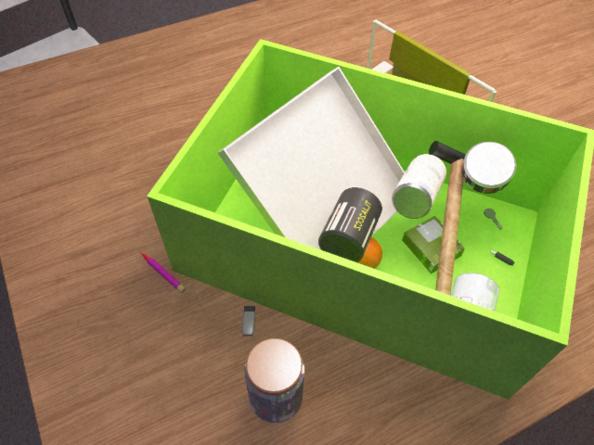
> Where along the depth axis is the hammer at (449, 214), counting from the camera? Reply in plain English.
It's roughly 36.0 inches from the lens.
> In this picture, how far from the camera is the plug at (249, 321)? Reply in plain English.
Approximately 36.0 inches.
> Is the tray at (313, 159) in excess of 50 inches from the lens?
Nope
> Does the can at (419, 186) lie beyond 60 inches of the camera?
Nope
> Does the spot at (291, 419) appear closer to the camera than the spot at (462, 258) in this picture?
Yep
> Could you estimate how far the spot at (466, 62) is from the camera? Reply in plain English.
Roughly 52.1 inches from the viewpoint.
